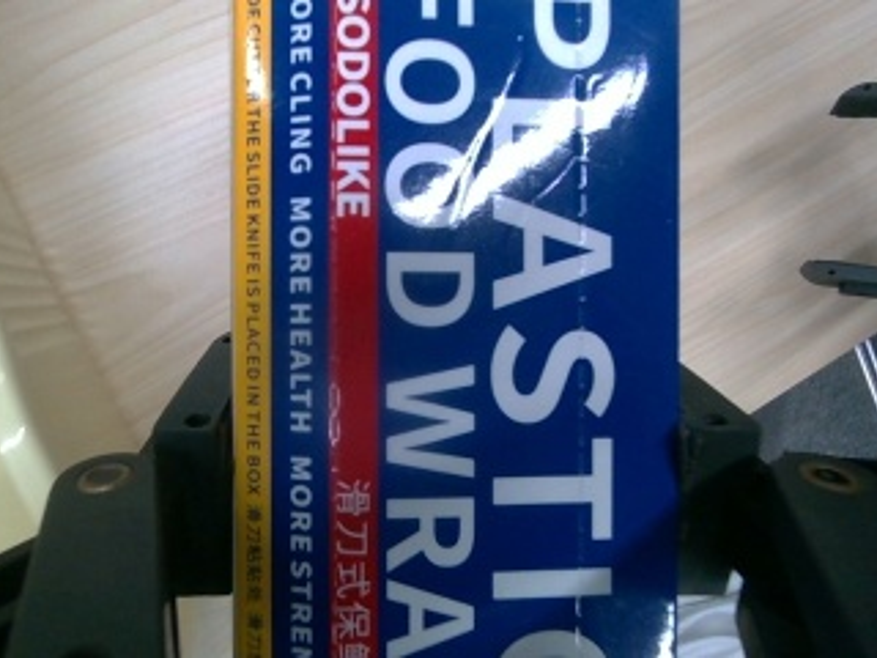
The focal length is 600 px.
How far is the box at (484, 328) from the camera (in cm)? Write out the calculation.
True span ≈ 5.5 cm
Edge pixels: (234, 328), (678, 328)
Span in pixels = 678 - 234 = 444 px
Distance = focal length * true span / span in pixels = 600 * 5.5 / 444 = 7.4 cm
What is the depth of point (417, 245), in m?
0.072
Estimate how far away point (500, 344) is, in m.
0.073
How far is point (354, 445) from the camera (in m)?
0.073
